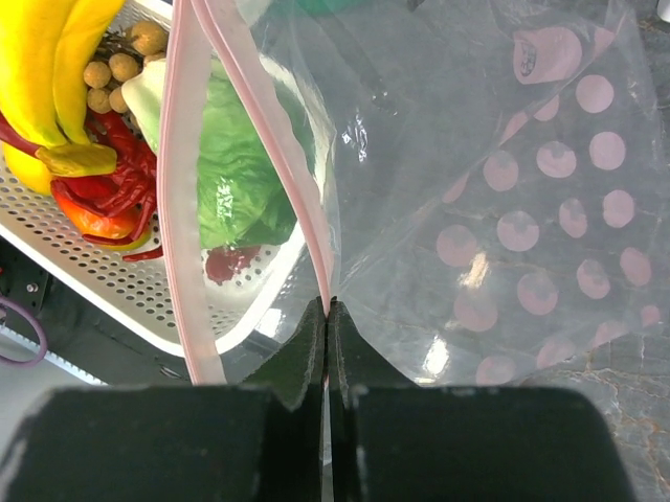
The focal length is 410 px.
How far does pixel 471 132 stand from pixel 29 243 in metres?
0.40

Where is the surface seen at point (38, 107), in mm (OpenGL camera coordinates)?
(-236, 116, -323)

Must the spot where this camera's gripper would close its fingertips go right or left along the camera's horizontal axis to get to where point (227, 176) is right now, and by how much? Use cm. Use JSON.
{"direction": "left", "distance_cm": 7.2}

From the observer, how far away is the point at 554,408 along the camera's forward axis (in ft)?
0.11

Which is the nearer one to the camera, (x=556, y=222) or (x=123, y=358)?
(x=556, y=222)

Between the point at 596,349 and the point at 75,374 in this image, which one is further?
the point at 75,374

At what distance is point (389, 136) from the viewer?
35.5cm

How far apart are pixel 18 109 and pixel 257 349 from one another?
28.6cm

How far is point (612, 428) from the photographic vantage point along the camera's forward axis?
331 millimetres

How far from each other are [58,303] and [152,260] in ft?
0.47

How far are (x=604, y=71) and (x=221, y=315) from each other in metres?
0.38

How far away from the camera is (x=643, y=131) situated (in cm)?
30.6

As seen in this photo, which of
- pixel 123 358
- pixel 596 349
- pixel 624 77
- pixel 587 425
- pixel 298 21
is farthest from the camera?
pixel 123 358

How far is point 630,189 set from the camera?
311 mm

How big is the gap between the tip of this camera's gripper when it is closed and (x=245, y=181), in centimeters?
16.3

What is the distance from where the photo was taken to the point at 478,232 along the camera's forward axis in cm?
34.3

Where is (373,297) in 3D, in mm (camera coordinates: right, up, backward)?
(36, -41, -372)

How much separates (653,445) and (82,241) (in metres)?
0.54

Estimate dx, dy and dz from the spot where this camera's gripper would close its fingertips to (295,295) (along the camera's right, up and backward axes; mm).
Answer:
(-34, -21, -241)

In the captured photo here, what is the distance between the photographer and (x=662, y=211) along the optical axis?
0.31 metres

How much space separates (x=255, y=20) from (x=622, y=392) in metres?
0.43

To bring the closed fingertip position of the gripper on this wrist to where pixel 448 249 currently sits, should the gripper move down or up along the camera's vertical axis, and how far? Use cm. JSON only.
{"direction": "up", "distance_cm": 2.3}

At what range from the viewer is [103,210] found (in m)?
0.37

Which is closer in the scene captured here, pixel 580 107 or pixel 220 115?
pixel 220 115

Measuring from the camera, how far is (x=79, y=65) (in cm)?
33.5

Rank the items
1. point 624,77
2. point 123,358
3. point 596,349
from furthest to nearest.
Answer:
1. point 123,358
2. point 596,349
3. point 624,77

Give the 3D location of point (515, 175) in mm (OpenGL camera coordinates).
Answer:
(148, 63, -332)
